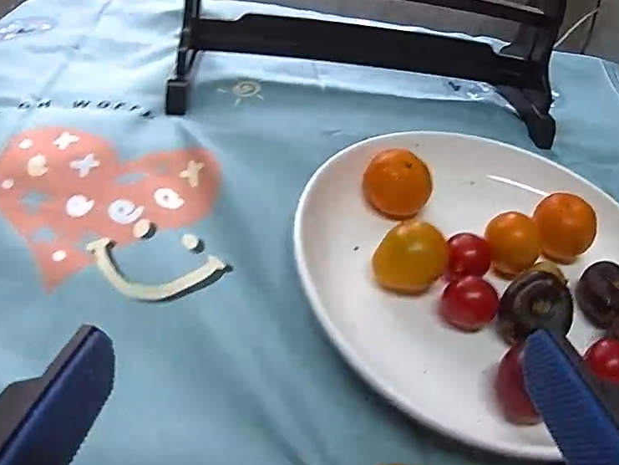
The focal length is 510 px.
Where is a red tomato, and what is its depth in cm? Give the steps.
Location: (467, 307)
Edge pixels: (457, 328), (482, 278)
Apparent size = sqrt((482 - 457)**2 + (328 - 278)**2) = 56 px
Physical size ~ 2.9 cm
Distance from the camera = focal length * physical size / apparent size = 510 * 2.9 / 56 = 26.4 cm
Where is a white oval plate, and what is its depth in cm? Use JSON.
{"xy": [434, 370], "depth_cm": 23.8}
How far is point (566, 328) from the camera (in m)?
0.247
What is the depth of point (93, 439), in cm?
18.4
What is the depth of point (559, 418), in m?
0.090
